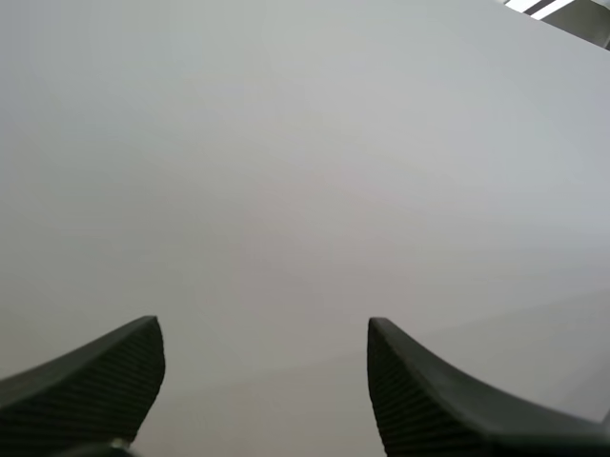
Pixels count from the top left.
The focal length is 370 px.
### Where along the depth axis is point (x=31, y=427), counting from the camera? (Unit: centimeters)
6.5

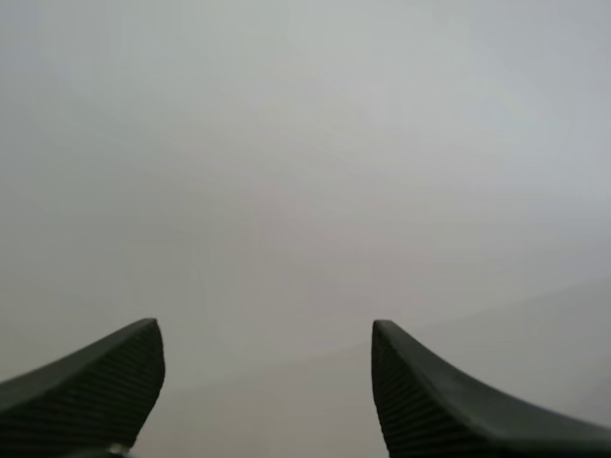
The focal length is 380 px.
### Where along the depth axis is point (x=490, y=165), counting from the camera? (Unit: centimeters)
33.1

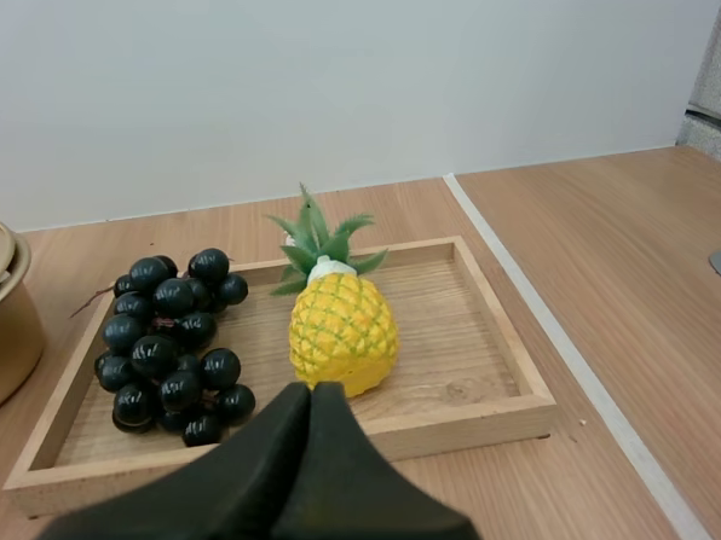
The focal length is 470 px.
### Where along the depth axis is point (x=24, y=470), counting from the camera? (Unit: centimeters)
22.1

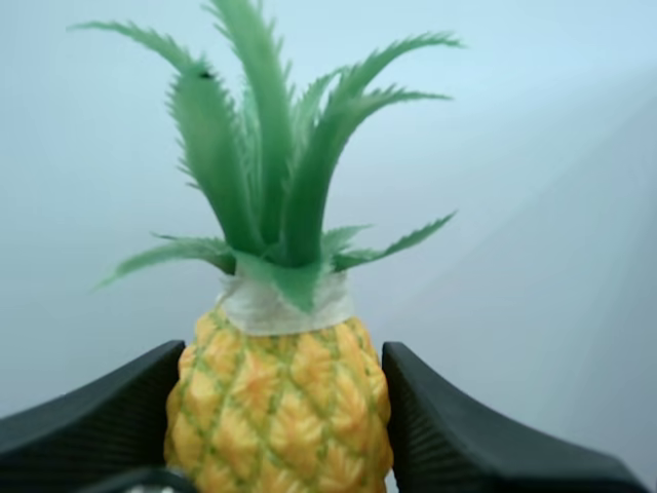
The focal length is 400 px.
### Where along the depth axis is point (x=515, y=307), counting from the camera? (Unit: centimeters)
35.1

